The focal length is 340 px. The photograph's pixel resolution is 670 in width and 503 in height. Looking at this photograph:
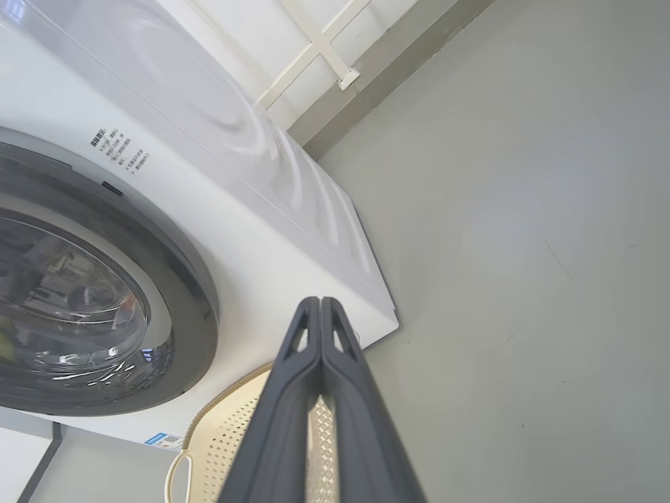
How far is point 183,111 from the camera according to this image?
0.365 m

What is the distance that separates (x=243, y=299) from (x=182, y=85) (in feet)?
0.906

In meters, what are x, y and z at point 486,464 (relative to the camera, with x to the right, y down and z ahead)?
(0.163, 0.229, 0.375)

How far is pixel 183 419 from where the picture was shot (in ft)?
2.040

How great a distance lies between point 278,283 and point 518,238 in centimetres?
34.0

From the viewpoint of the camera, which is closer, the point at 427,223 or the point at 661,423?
the point at 661,423

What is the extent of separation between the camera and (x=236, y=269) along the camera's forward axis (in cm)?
40.4

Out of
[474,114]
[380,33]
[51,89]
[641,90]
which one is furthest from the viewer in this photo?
[380,33]

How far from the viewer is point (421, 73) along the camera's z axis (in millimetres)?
936

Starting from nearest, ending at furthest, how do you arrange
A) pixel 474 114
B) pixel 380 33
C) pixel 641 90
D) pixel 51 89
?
pixel 51 89
pixel 641 90
pixel 474 114
pixel 380 33

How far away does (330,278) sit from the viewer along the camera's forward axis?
1.444 feet

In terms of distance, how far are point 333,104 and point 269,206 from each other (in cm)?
73.4

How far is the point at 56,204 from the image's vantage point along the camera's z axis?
0.929 ft

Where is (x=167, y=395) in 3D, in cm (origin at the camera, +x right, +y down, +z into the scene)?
(-25.3, 21.9, 49.8)

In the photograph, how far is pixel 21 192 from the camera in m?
0.272

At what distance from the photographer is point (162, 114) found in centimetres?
32.7

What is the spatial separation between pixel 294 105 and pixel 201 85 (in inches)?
27.31

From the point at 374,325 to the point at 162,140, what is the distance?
37.4cm

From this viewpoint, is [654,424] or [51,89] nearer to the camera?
[51,89]

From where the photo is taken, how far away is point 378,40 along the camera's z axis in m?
1.063

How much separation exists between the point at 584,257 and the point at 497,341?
14.3 centimetres

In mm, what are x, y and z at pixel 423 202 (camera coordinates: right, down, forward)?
(168, -94, 668)

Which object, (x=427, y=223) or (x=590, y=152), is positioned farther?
(x=427, y=223)
